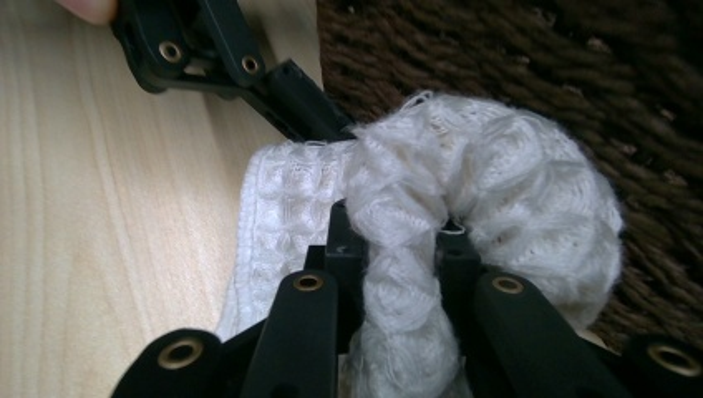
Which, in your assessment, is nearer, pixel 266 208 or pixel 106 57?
pixel 266 208

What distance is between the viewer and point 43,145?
14.2cm

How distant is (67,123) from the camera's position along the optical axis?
0.147 metres

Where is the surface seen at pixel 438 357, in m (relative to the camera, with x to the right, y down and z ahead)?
(0.018, 0.031, 0.071)

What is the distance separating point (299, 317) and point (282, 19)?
6.49 inches

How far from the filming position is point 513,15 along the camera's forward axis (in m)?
0.067

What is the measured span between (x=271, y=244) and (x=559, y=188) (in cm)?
7.4

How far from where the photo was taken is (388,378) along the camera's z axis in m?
0.070

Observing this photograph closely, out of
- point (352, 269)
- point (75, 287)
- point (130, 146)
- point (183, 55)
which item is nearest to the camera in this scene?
point (352, 269)

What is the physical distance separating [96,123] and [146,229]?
0.056m

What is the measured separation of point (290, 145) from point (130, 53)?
0.164ft

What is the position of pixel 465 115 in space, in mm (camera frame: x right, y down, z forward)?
(26, -19, 82)

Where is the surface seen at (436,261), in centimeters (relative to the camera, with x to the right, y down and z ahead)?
(2.0, 1.4, 8.1)

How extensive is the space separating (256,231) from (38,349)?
79 mm

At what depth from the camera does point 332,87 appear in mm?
123

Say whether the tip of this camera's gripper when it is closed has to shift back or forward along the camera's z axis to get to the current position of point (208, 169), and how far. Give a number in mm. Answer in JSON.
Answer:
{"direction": "forward", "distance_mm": 29}

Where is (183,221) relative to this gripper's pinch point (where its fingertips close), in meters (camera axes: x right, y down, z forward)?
(-0.070, 0.000, 0.019)

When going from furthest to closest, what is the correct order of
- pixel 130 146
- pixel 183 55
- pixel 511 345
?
1. pixel 130 146
2. pixel 183 55
3. pixel 511 345

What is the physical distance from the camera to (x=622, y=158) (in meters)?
0.071

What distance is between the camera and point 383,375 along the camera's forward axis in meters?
0.071

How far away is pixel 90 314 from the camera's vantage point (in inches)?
4.58

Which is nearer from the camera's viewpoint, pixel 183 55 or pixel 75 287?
pixel 183 55

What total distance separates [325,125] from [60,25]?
15.3cm

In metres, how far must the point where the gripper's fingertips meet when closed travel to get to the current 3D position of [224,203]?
0.061

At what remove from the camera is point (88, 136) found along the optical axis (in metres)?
0.145

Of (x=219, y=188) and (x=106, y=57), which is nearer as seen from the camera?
(x=219, y=188)

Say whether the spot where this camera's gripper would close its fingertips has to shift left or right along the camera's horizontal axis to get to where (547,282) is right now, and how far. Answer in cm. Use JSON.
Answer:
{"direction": "right", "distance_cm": 3.2}
